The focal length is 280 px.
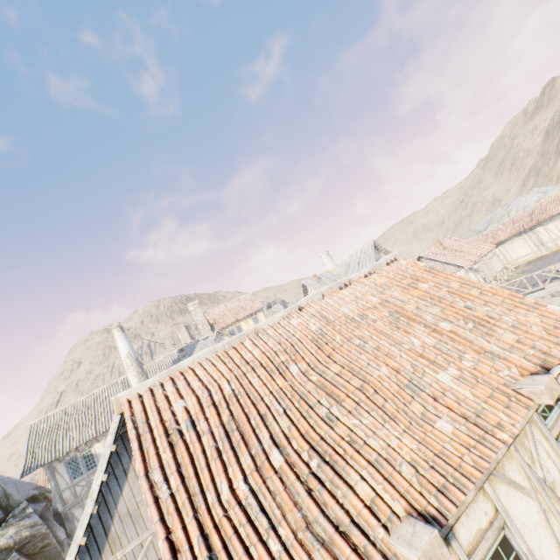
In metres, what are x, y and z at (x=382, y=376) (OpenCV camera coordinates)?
(1.73, 1.62, 4.70)

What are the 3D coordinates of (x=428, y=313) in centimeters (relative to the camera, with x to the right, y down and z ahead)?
(318, 72, 600)

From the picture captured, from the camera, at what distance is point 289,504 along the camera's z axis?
3305mm

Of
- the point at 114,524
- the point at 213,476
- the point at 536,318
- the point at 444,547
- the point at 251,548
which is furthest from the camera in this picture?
the point at 536,318

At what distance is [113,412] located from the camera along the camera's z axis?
765 inches

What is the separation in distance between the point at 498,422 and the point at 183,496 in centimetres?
431

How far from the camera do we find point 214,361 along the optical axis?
556 cm

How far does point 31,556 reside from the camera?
12414 mm

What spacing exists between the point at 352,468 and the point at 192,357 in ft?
11.2

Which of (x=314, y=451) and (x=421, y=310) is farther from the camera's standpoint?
(x=421, y=310)

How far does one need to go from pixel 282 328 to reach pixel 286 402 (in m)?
1.83

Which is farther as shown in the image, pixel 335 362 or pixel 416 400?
pixel 335 362

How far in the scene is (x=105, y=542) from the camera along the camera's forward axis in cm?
484

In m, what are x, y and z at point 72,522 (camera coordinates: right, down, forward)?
(-12.32, 14.39, 16.59)

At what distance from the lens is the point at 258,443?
3.98 metres

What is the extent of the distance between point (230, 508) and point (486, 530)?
2.97 m

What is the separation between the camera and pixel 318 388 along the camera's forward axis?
15.2 ft

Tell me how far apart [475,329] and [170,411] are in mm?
5789

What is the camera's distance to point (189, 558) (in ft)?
9.86

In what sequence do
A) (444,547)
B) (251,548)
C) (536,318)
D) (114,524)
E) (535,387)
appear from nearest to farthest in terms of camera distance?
(444,547)
(251,548)
(535,387)
(114,524)
(536,318)

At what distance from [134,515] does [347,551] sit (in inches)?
168

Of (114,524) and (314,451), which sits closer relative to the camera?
(314,451)

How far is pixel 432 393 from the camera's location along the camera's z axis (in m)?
4.38
